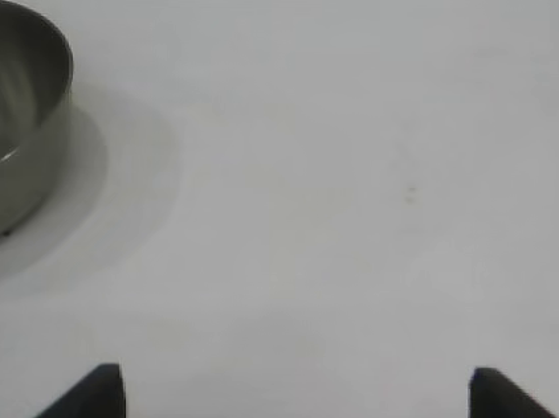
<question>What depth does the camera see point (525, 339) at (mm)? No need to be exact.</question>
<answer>Around 358 mm</answer>
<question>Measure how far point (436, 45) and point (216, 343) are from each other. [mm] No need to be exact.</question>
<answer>Around 319 mm</answer>
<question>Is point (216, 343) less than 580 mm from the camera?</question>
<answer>Yes</answer>
